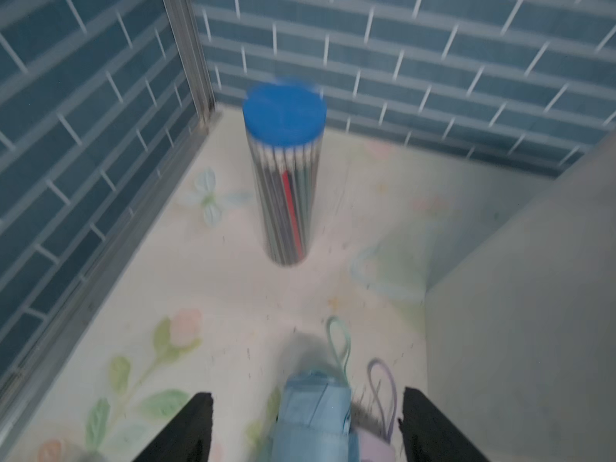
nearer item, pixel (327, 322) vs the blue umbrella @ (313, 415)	blue umbrella @ (313, 415)
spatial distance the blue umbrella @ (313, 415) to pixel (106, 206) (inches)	16
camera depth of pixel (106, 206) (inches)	16
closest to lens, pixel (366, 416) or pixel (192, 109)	pixel (366, 416)
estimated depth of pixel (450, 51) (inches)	16
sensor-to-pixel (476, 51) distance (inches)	16
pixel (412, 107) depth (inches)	19
